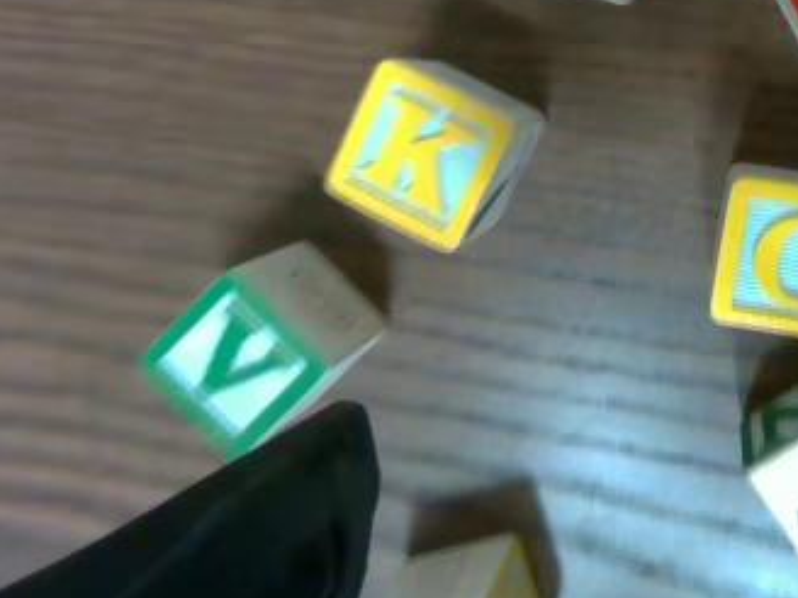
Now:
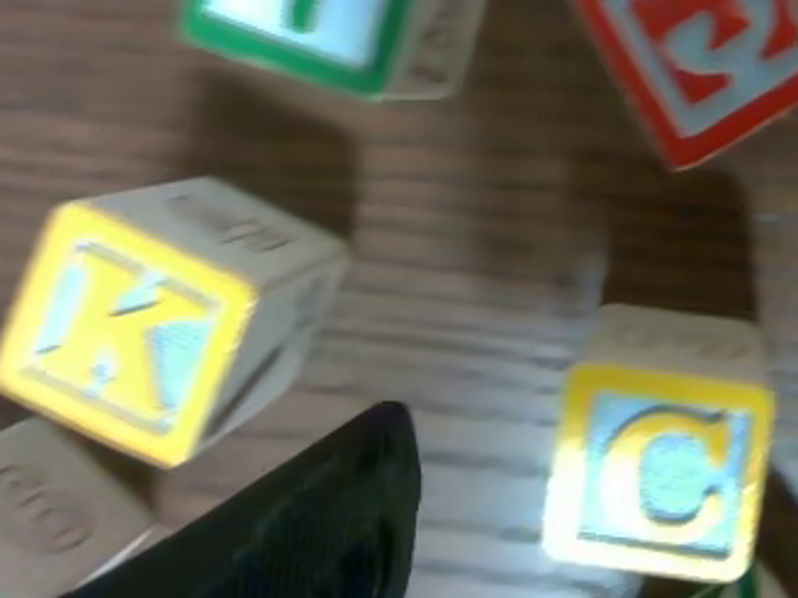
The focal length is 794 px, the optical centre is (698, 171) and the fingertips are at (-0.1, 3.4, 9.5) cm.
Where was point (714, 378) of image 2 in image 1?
out of view
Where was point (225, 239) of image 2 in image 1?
[486, 91]
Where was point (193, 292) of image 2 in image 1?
[470, 125]
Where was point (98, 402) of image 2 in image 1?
[399, 203]
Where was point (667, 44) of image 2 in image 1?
out of view
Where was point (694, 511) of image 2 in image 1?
out of view
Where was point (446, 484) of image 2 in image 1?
[618, 304]
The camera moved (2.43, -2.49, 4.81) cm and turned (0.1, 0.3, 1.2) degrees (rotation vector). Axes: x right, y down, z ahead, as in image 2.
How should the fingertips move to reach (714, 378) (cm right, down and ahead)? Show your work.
Match in image 1: out of view, so can't triangulate
Depth ≈ 11.0 cm
Right of the camera = (x - centre x) × depth / focal length = (714 - 698) × 11.0 / 794 = 0.2 cm
Down from the camera = (y - centre y) × depth / focal length = (378 - 171) × 11.0 / 794 = 2.9 cm
Offset = (right, down, depth) - fingertips = (0.2, 2.9, 11.0) - (-0.1, 3.4, 9.5) = (0.3, -0.5, 1.5) cm
Between the fingers? no
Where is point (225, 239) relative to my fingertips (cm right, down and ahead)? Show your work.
Match in image 1: (486, 91)
Lens distortion: small
With the camera's turn undone = (486, 91) rotated by (-0.1, -0.3, -1.2) degrees = (480, 97)
Disparity in x = 480 - 225 = 255 px
Pixels from centre = 480 - 698 = -218 px
Depth = (focal length × move right - pixels from centre × move ahead) / disparity = (794 × 2.43 - (-218) × 4.81) / 255 = (1929.42 - (-1048.58)) / 255 = 2978 / 255 = 11.7 cm
Right of the camera = (x - centre x) × depth / focal length = (225 - 698) × 11.7 / 794 = -7.0 cm
Down from the camera = (y - centre y) × depth / focal length = (239 - 171) × 11.7 / 794 = 1.0 cm
Offset = (right, down, depth) - fingertips = (-7.0, 1.0, 11.7) - (-0.1, 3.4, 9.5) = (-6.9, -2.4, 2.2) cm
Between the fingers? no
